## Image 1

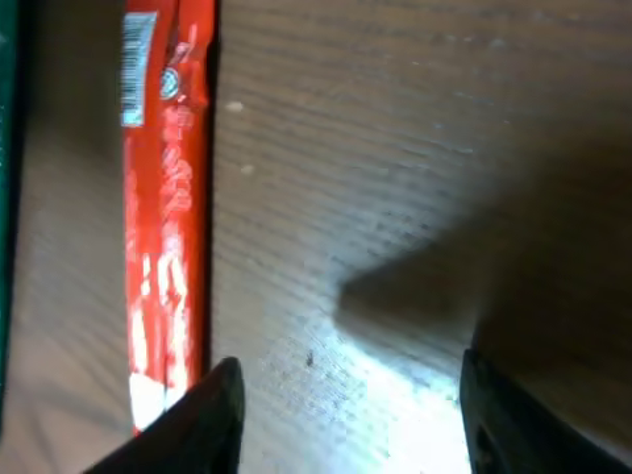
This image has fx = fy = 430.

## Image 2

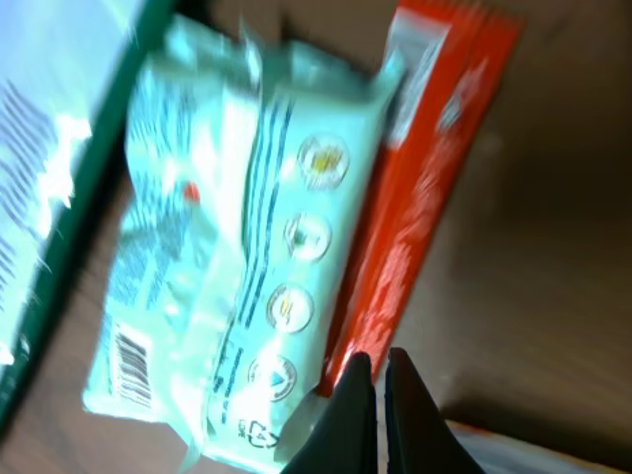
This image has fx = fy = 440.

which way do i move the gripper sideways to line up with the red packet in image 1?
Left
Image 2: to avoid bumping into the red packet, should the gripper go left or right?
Left
